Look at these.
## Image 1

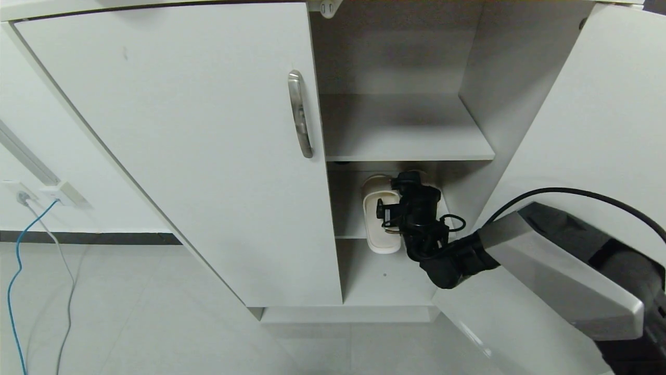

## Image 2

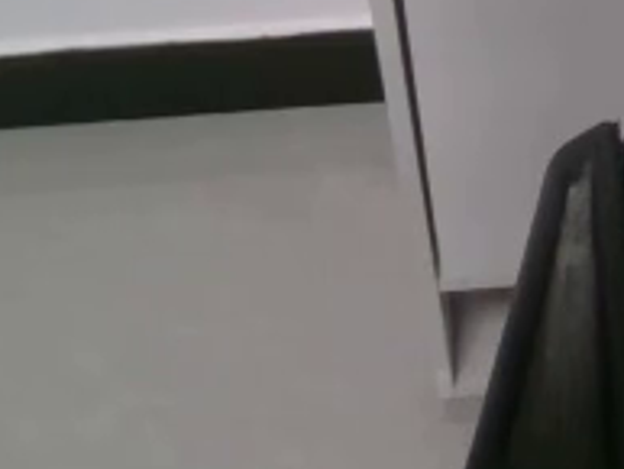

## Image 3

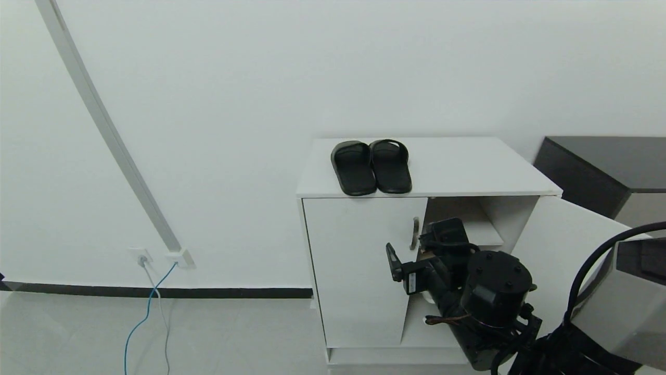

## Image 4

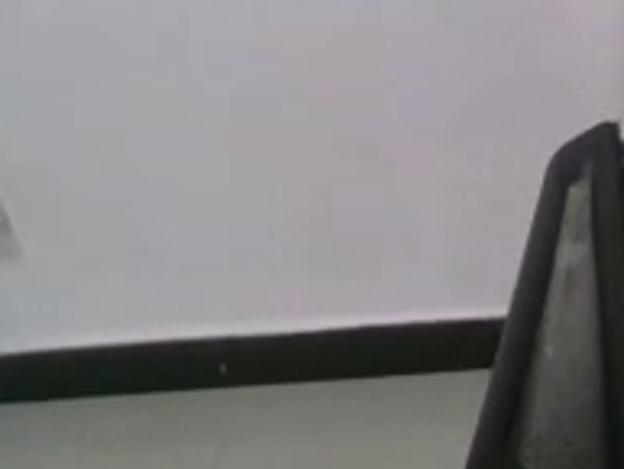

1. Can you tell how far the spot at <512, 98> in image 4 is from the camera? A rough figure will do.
Roughly 0.77 meters
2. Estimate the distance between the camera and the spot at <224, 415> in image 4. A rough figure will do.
Roughly 0.98 meters
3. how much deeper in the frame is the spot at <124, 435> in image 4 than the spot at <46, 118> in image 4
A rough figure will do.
Roughly 0.16 meters
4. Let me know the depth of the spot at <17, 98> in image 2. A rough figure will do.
Roughly 0.75 meters
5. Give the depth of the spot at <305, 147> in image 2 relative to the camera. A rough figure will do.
Roughly 0.74 meters
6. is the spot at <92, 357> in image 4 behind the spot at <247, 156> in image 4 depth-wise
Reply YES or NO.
YES
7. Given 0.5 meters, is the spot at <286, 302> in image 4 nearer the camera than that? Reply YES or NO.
NO
